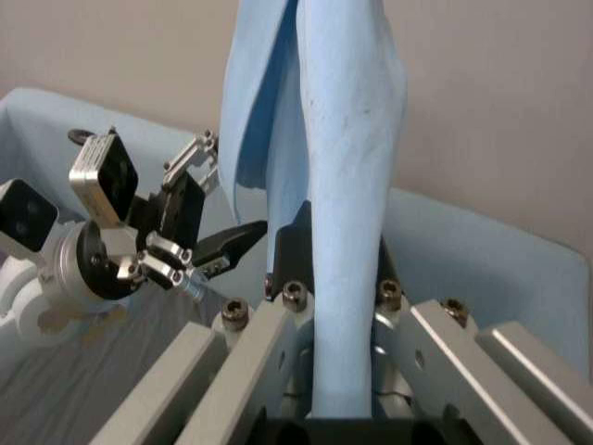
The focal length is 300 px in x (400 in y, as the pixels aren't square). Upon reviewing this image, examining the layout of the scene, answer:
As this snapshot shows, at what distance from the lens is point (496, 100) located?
1.640 feet

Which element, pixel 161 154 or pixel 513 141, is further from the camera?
pixel 161 154

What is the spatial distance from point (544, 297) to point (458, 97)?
31.7 cm

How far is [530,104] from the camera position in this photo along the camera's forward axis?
0.482 meters

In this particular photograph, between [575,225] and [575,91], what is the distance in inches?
7.46

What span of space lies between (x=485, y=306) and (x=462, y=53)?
0.356m

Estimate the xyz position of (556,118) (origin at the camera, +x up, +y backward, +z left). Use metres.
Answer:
(0.128, -0.475, -0.421)

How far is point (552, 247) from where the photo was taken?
1.849 ft

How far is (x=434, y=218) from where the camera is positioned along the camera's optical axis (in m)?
0.625

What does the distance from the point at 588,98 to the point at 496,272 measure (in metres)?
0.252

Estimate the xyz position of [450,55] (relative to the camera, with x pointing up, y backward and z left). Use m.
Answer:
(0.212, -0.497, -0.262)

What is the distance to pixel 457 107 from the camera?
528 mm

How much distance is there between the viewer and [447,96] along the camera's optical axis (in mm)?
527

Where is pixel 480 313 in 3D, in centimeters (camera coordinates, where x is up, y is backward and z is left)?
(-13.0, -58.4, -36.6)

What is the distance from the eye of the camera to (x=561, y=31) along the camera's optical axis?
42.9 centimetres

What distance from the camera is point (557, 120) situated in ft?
1.563

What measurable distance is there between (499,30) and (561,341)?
1.336ft

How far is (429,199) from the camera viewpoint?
62.7 centimetres

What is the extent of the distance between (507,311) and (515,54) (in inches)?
13.42
